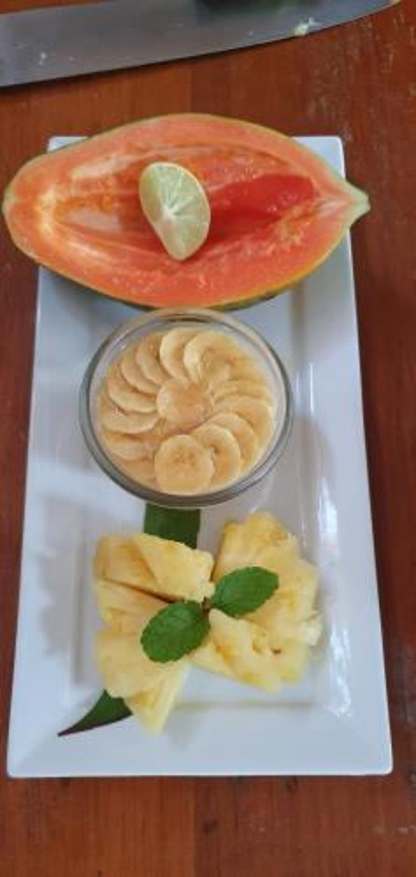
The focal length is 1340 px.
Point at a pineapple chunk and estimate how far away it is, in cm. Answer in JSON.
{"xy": [290, 591], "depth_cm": 61.1}
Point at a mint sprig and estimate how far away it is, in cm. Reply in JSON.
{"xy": [195, 616], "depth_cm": 59.9}
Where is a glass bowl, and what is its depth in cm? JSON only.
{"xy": [165, 325], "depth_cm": 66.9}
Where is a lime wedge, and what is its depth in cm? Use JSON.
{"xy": [174, 207], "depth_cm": 66.0}
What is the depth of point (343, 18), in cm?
77.4
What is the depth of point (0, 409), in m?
0.681
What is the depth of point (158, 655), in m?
0.586
